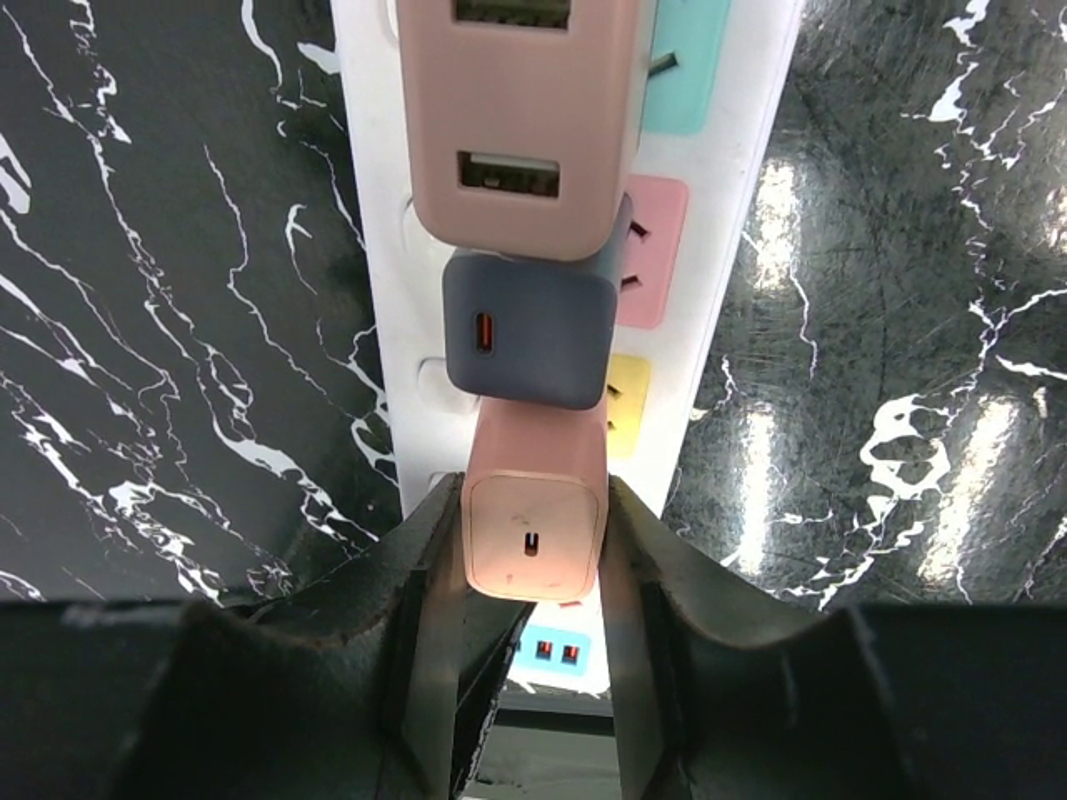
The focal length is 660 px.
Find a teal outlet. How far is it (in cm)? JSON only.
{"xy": [691, 25], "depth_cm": 10.8}
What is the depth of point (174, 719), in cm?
3.7
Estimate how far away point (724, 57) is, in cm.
11.1
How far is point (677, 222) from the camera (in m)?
0.128
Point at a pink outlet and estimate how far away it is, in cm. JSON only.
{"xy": [661, 199], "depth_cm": 12.6}
